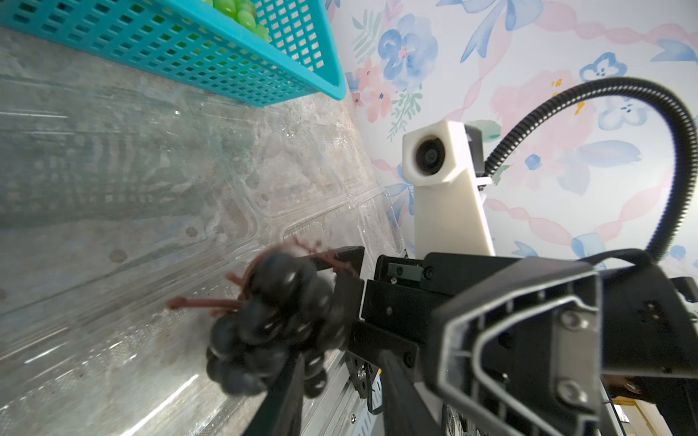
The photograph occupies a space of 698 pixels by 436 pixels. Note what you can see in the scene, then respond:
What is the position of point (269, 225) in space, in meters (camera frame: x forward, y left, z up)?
(0.279, 0.086, -0.003)

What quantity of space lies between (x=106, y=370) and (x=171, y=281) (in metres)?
0.06

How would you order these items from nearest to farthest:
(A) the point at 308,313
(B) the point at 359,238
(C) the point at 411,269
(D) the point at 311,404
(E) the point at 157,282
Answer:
(A) the point at 308,313 → (C) the point at 411,269 → (E) the point at 157,282 → (D) the point at 311,404 → (B) the point at 359,238

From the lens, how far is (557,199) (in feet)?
1.70

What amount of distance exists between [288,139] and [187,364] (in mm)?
268

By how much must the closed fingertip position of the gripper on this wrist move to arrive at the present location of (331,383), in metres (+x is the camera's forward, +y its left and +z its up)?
(0.208, 0.015, -0.137)

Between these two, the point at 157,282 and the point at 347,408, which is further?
the point at 347,408

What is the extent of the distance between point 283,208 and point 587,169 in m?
0.59

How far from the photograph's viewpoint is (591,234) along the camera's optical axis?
19.84 inches

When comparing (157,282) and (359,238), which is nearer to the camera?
(157,282)

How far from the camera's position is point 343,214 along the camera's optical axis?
0.43m

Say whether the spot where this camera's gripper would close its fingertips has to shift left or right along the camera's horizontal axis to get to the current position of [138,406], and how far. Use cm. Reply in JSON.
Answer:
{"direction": "left", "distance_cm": 12.9}

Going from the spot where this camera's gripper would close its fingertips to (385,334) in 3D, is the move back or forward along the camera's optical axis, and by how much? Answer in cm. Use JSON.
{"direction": "forward", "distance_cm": 2.7}

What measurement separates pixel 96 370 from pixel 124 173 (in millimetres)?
119

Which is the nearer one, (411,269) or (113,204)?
(411,269)

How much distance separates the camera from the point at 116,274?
15.9cm

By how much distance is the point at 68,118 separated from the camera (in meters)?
0.16

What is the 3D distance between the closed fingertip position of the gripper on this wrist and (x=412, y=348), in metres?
0.03

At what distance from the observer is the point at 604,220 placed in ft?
1.61

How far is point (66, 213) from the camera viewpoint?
5.76 inches

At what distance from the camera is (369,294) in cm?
14.5

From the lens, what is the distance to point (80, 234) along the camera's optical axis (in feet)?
0.49

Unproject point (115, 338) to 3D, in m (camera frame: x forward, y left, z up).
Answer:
(0.151, 0.142, -0.067)

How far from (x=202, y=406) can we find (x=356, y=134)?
521 mm

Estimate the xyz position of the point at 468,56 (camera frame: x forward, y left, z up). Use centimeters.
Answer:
(53.4, -27.2, 34.0)

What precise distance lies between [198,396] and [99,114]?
20.2cm

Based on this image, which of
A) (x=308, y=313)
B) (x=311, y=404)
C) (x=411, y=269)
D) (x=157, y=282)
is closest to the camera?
(x=308, y=313)
